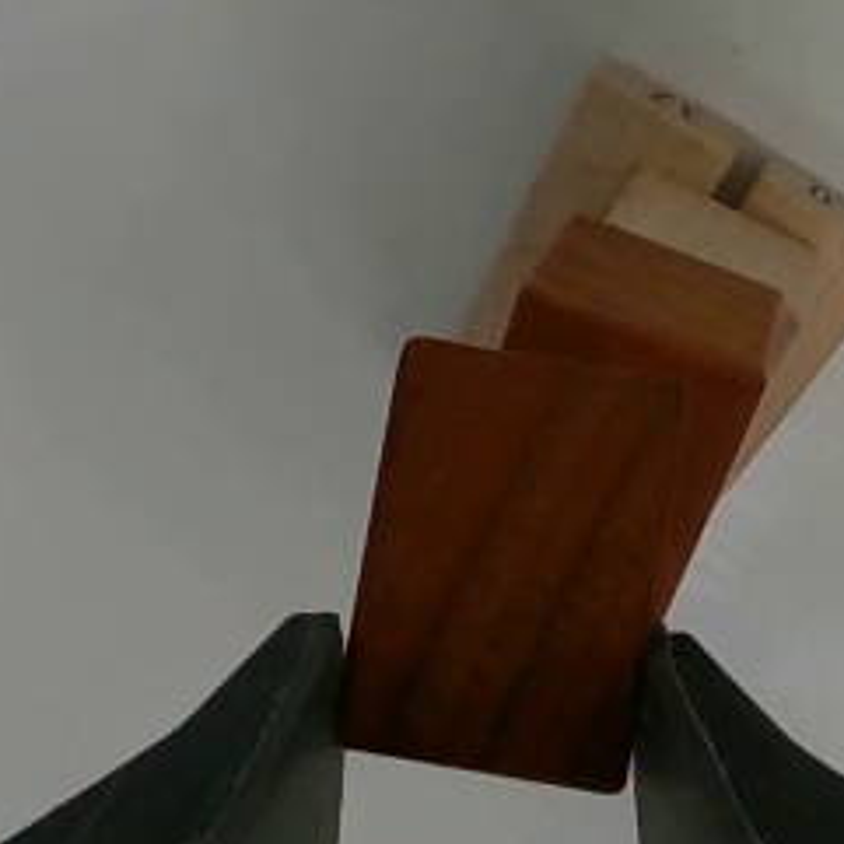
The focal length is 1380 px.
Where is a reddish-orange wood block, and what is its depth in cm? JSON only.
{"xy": [506, 593], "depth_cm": 13.8}
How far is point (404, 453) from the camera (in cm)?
13.9
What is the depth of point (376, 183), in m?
0.23
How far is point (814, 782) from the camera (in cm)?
9.6
